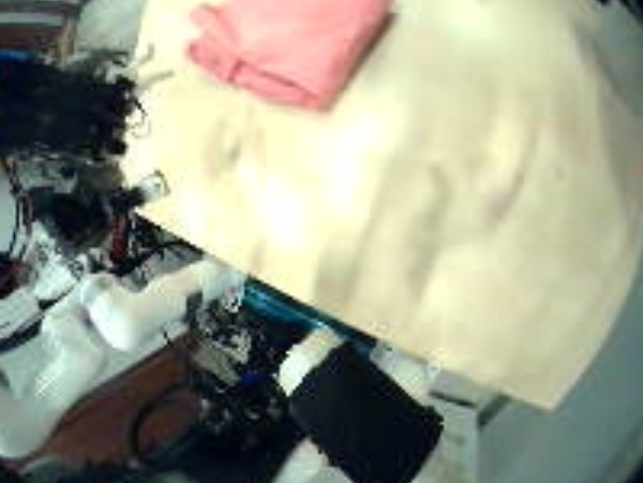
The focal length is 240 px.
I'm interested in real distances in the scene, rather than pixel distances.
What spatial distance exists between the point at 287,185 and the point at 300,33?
0.244 m

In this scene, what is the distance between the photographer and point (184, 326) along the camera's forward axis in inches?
64.82

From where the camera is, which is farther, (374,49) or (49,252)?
(49,252)

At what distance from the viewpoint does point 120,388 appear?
1.040 metres

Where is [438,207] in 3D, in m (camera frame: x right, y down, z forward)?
(0.169, -0.046, 0.339)

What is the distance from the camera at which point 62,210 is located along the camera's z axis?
0.492 ft

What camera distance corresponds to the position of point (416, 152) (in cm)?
33.1

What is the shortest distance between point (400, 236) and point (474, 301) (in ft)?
0.505

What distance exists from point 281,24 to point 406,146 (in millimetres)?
270

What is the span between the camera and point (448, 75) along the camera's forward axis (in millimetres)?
285

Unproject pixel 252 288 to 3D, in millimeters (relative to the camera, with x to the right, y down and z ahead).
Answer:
(-161, 113, 555)

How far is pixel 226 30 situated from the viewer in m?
0.307

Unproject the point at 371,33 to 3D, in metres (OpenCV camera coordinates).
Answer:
(0.086, -0.283, 0.276)

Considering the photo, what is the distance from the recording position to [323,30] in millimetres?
275

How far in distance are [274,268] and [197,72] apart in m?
0.453

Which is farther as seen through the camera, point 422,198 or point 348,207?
point 348,207

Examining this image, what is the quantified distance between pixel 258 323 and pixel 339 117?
494 mm

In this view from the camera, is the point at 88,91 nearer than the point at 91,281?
Yes

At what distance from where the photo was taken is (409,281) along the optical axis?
379mm

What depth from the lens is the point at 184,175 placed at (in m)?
0.487

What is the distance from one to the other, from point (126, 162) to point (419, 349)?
2.897 ft

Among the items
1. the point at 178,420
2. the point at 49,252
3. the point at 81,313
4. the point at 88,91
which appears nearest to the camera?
the point at 88,91

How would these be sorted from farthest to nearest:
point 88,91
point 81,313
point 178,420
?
point 178,420 → point 81,313 → point 88,91
